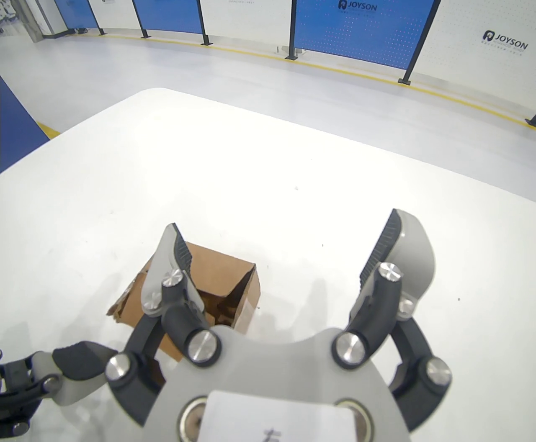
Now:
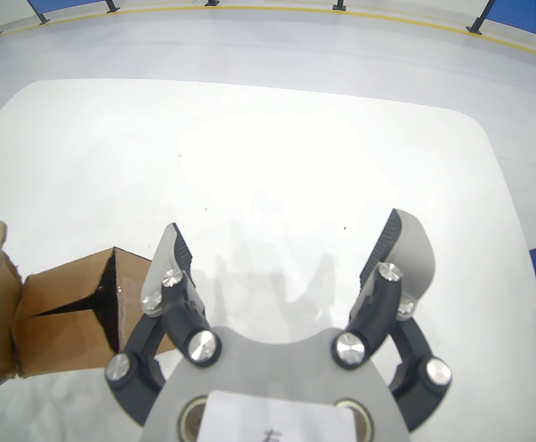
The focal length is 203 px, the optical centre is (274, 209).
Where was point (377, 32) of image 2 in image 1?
[438, 109]
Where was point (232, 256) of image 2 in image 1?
[351, 295]
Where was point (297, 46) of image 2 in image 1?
[361, 108]
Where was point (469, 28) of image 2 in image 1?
[528, 121]
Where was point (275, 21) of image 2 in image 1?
[344, 83]
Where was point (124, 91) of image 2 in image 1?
[244, 119]
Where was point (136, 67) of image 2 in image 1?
[216, 95]
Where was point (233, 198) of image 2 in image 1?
[349, 238]
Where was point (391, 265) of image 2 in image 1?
on the gripper
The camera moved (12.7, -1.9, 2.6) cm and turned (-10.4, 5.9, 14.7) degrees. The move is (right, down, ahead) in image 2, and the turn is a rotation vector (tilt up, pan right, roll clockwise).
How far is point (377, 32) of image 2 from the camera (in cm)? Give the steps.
Same point in image 1: (438, 109)
Lens distortion: too large to triangulate
Depth by eye ≈ 188.3 cm
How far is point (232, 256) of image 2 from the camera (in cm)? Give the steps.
Same point in image 1: (351, 295)
Lens distortion: small
Corrected for the turn = (351, 295) rotated by (10.4, -5.9, -14.7) degrees = (338, 235)
Shift in x = 338 - 232 = 106 px
Pixels from centre = 338 - 274 = 64 px
Depth = (focal length * move right - pixels from centre * move ahead) / shift = (203 * 12.7 - 64 * 2.6) / 106 = (2578.1 - 166.4) / 106 = 2411.7 / 106 = 22.8 cm
